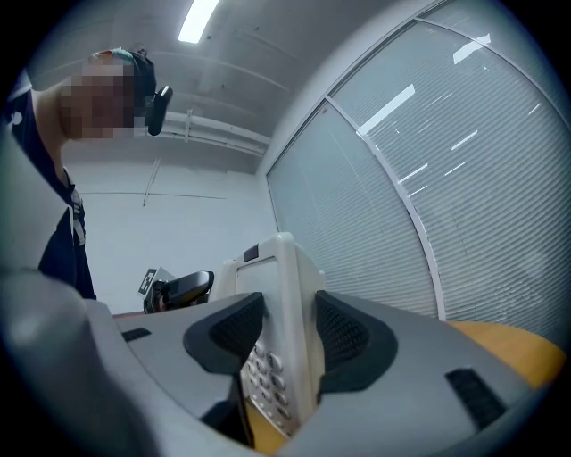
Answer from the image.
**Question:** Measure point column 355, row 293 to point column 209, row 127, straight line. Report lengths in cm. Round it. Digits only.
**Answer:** 205

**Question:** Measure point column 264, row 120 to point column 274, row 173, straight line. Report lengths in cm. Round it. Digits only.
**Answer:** 110

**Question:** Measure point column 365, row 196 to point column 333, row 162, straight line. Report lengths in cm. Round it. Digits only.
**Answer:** 36

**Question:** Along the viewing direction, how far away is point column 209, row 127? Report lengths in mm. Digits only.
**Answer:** 1189

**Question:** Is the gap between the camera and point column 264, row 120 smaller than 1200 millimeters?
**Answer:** nope

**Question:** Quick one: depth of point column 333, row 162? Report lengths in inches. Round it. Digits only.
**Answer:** 35

